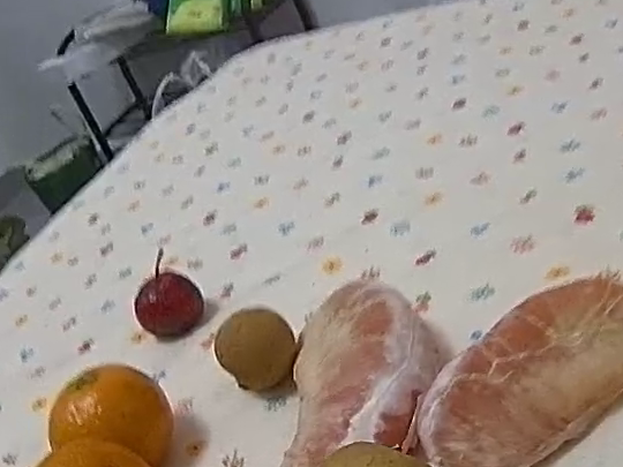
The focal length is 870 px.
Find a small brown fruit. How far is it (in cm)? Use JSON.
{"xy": [254, 345], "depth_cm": 26.5}
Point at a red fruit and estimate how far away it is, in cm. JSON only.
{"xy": [171, 303], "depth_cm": 31.2}
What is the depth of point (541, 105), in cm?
36.3
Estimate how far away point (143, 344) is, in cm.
32.2
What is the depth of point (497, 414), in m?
0.210
